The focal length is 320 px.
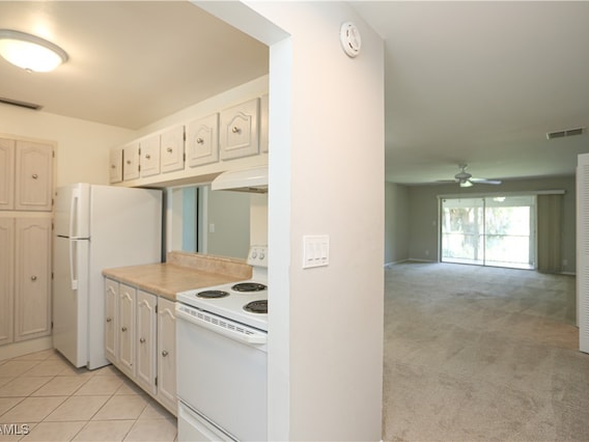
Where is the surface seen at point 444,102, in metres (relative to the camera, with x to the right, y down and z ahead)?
(1.32, -1.05, 2.83)

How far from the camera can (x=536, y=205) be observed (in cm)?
825

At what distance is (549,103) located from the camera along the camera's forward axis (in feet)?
9.31

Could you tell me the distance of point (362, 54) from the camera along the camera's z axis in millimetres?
1638

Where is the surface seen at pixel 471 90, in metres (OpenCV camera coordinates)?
(1.42, -1.04, 2.57)

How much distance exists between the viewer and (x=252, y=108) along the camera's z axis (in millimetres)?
2095

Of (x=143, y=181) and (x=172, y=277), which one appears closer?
(x=172, y=277)

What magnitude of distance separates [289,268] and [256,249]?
1073 millimetres

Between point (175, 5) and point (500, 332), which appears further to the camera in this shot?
point (500, 332)

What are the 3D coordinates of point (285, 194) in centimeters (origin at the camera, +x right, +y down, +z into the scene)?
(-4, -10, 124)

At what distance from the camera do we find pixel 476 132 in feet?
12.5

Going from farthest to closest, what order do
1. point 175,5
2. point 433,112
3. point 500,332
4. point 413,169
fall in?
point 413,169, point 500,332, point 433,112, point 175,5

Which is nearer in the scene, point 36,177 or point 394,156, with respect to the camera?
point 36,177

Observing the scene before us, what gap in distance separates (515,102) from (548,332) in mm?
2831

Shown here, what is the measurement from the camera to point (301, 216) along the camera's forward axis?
4.19 feet

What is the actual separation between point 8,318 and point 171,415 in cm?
211

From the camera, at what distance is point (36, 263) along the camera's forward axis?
3.18 metres

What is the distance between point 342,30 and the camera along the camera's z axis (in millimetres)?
1468

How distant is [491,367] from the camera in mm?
2928

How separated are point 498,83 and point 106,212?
136 inches

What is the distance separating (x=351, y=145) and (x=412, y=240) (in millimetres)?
9571

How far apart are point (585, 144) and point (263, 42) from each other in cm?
518

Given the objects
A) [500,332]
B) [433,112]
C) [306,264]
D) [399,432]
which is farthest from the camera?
[500,332]
